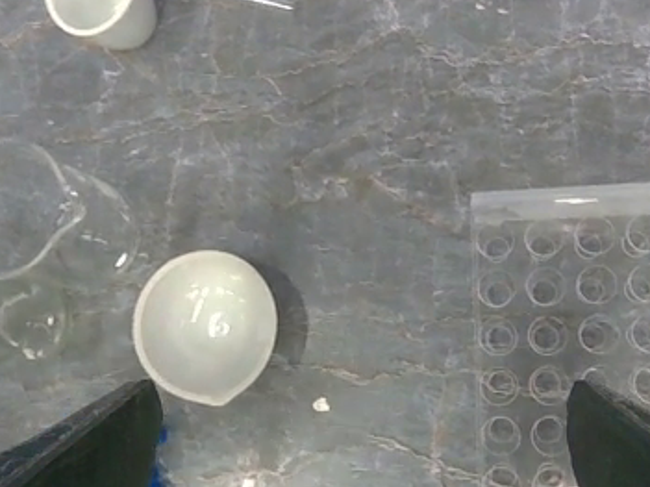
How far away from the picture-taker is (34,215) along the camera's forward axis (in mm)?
290

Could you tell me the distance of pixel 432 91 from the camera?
33.1cm

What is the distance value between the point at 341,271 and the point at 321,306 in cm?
1.8

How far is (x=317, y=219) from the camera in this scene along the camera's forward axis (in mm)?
334

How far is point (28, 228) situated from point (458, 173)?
17.9 centimetres

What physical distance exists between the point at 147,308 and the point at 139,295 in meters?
0.029

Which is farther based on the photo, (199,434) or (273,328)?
(199,434)

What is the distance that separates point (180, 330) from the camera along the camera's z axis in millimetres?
324

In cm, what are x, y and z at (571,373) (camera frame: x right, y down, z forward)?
(10.3, 5.4, 29.4)

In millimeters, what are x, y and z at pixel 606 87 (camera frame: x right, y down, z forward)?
(122, -67, 311)

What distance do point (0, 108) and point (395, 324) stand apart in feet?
0.768

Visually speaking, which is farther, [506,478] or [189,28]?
[189,28]

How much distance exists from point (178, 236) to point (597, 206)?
0.627 ft

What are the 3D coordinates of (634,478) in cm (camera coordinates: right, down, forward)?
(4.8, 3.6, 10.7)

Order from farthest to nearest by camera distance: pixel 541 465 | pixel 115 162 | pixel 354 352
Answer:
pixel 115 162
pixel 354 352
pixel 541 465

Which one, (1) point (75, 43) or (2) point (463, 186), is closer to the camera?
(2) point (463, 186)

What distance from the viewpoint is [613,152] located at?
30.6 centimetres

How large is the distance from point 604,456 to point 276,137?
25.1 cm

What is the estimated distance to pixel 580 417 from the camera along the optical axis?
0.135m

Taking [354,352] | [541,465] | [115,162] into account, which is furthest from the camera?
[115,162]

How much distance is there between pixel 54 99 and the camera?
379 mm

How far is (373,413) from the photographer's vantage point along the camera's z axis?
312 mm

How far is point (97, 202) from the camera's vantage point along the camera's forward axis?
36.3cm
